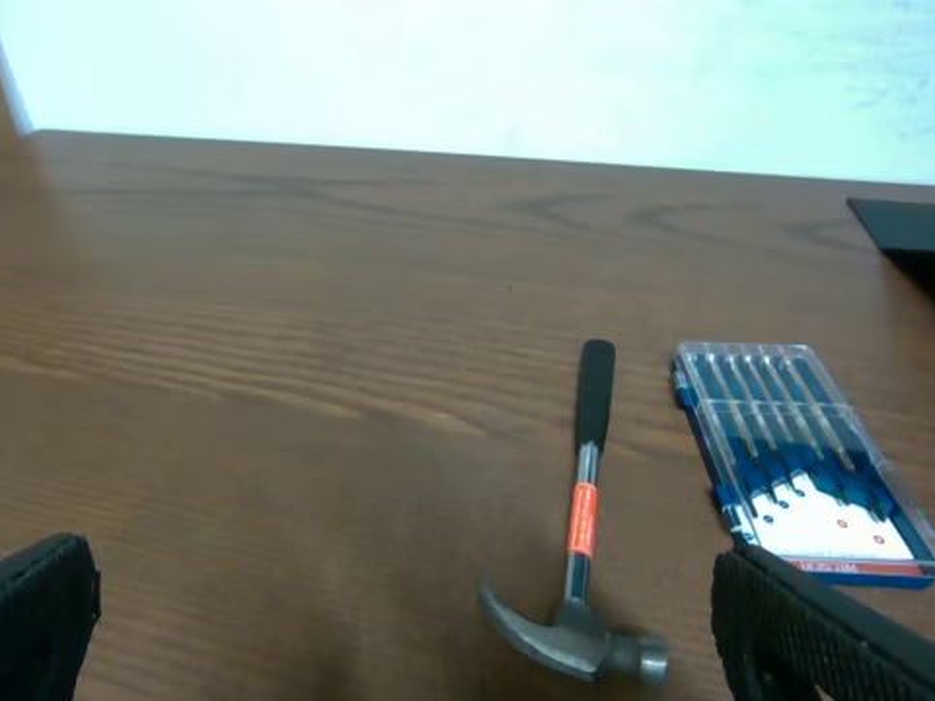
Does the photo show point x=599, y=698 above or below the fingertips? Below.
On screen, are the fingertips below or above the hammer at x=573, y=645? Above.
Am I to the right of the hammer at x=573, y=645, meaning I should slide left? No.
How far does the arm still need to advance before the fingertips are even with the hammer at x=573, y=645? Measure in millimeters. 76 mm.
